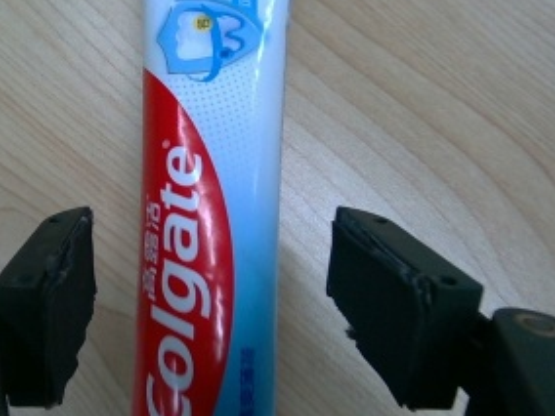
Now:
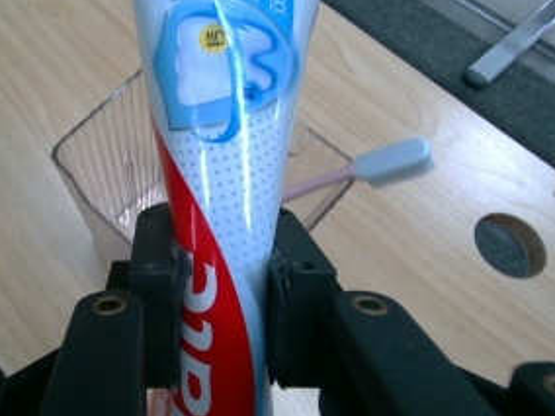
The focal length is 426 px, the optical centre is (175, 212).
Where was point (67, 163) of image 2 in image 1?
out of view
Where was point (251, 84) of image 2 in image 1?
moved
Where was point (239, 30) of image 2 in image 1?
moved
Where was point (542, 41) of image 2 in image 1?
out of view
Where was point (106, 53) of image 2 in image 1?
out of view
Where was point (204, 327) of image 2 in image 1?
moved
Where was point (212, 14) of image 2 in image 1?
moved
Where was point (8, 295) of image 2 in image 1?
out of view
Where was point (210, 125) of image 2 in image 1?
moved
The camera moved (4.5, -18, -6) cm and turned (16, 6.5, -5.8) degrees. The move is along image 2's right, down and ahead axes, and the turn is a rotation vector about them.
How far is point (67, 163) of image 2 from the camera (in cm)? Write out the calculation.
Match in image 1: out of view, so can't triangulate
Estimated depth: about 20.8 cm
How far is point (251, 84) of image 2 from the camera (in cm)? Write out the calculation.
Match in image 1: it moved, so can't triangulate
Estimated depth: about 7.6 cm
